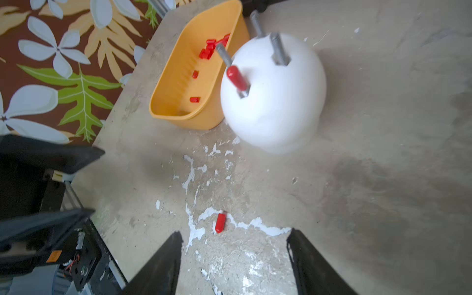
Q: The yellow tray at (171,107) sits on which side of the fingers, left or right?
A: left
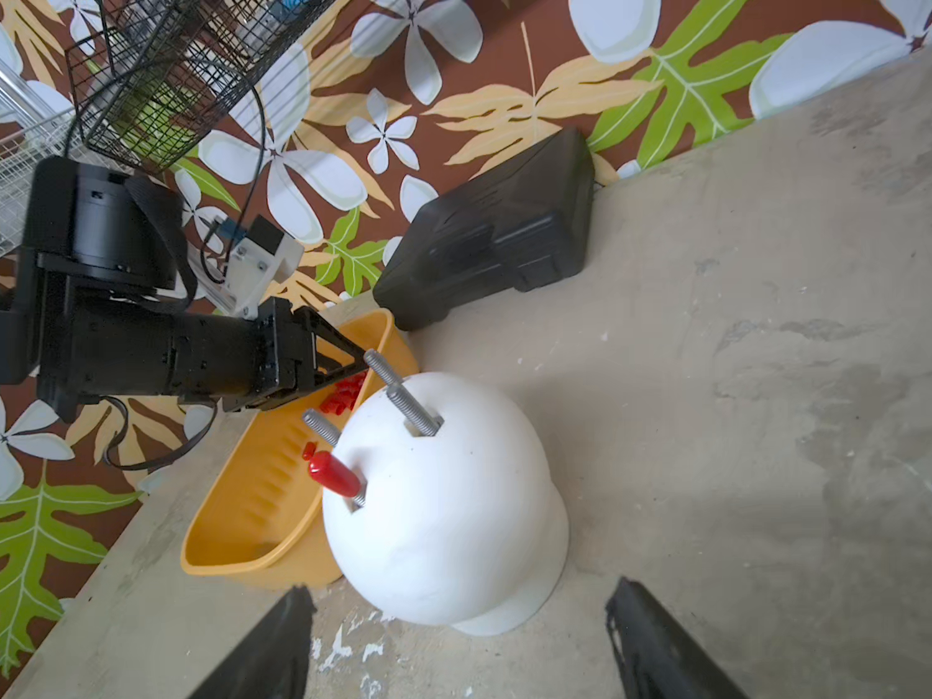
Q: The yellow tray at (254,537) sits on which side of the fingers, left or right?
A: left
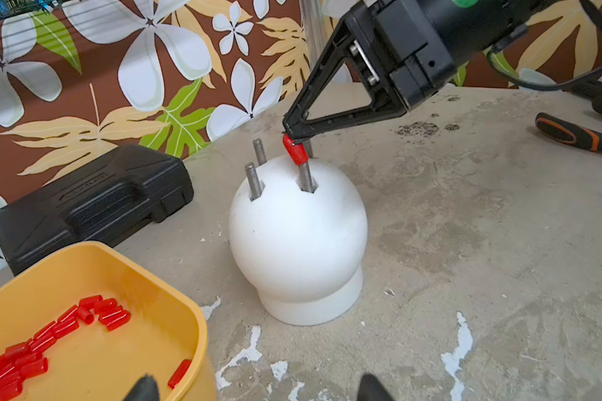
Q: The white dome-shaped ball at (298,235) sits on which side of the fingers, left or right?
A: right
